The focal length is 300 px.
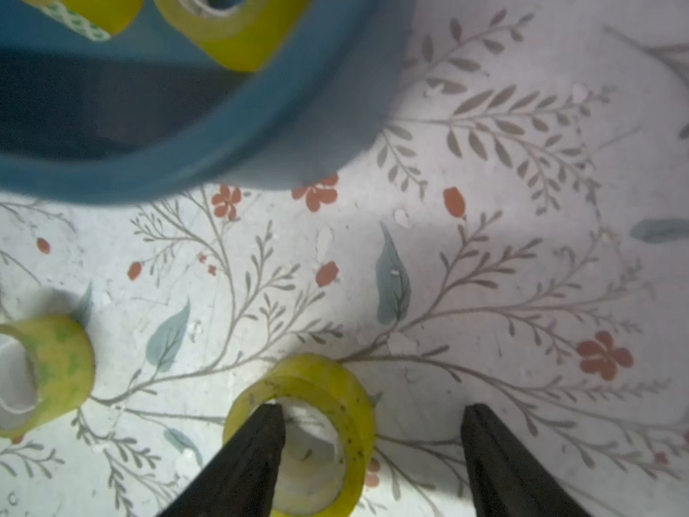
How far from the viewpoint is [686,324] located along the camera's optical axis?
3.06 inches

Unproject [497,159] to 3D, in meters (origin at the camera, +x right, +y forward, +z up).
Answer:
(0.049, 0.089, 0.029)

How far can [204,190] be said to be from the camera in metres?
0.120

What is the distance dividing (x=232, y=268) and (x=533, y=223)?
107mm

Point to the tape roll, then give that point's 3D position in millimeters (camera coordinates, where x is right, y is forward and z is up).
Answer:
(318,375), at (-8, 98, -35)

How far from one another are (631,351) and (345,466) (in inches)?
3.65

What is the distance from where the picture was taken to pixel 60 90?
0.436 ft

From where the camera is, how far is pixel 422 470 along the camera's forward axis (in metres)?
0.102

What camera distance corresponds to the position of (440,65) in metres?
0.092

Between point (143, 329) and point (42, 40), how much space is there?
0.120 metres

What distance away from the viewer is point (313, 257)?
0.109 m

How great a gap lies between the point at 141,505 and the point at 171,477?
0.021m

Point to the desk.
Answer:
(548,269)

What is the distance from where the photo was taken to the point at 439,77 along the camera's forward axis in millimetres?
93

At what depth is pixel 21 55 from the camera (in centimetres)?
13.7

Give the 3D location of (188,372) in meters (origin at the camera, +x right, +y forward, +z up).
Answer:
(-0.062, 0.126, -0.043)

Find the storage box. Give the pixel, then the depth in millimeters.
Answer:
(227, 145), 39 millimeters

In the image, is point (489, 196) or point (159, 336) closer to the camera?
point (489, 196)

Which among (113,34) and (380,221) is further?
(113,34)

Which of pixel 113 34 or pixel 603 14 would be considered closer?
pixel 603 14
